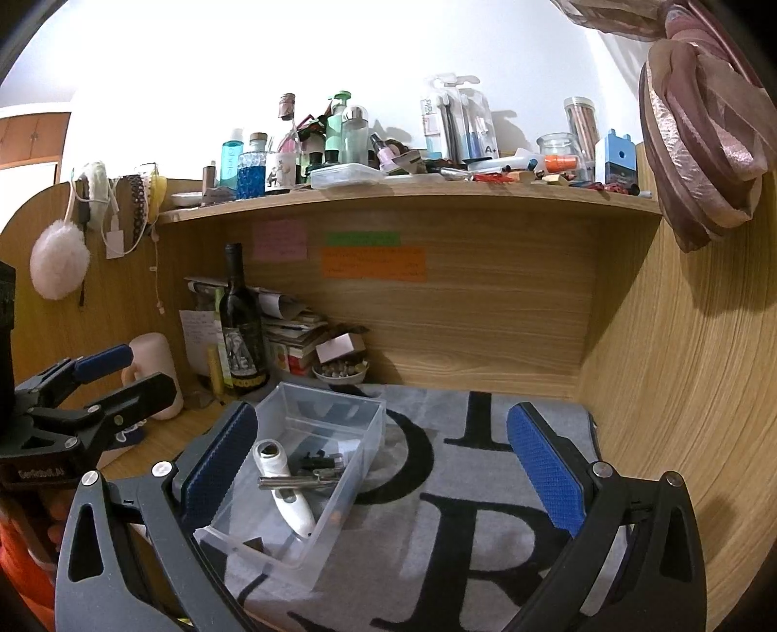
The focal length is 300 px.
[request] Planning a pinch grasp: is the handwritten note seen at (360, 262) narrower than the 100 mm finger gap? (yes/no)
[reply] yes
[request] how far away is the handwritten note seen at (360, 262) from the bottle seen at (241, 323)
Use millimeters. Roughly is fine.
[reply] 244 mm
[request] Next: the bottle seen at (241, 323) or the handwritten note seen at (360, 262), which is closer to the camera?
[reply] the bottle
